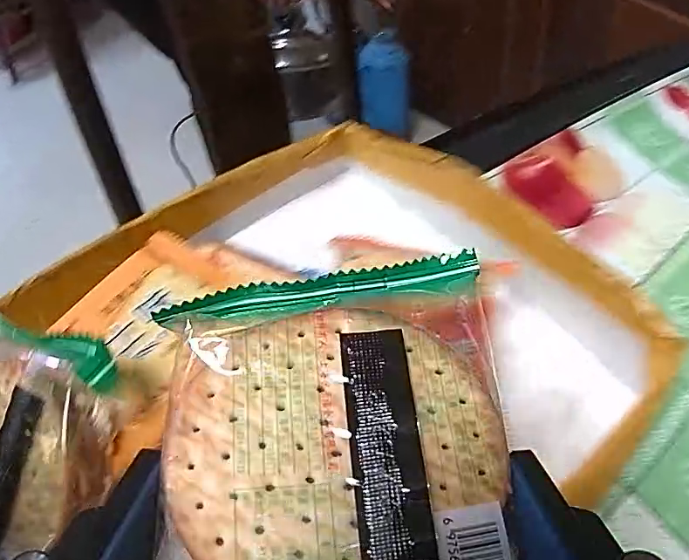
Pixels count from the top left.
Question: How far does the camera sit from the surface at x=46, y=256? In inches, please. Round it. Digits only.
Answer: 55

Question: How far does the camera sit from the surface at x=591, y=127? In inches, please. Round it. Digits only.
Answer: 12

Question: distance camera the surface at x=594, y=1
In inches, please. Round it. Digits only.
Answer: 44

